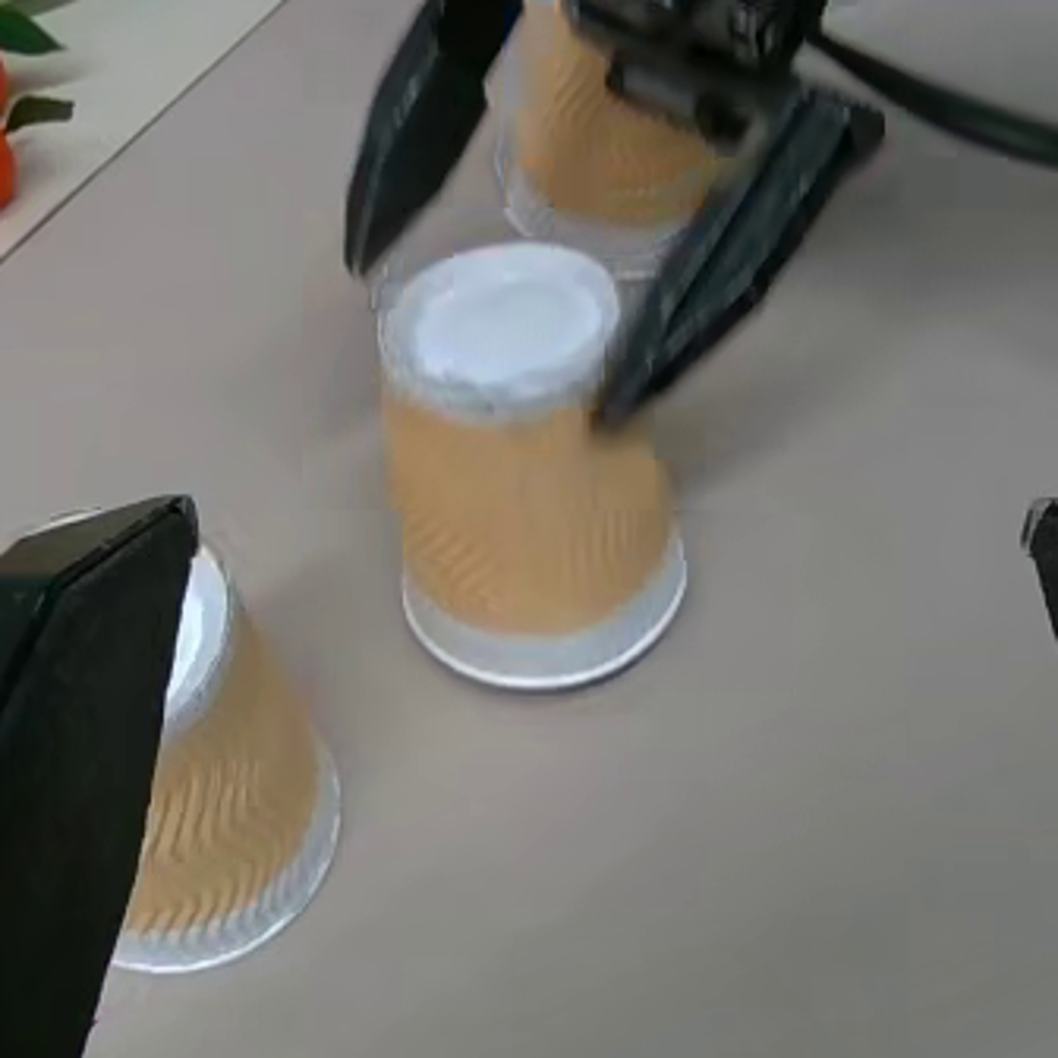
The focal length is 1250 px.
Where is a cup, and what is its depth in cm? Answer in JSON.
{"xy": [543, 552], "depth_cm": 27.0}
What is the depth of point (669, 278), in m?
0.25
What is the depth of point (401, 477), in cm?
27.2
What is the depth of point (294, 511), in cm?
33.0
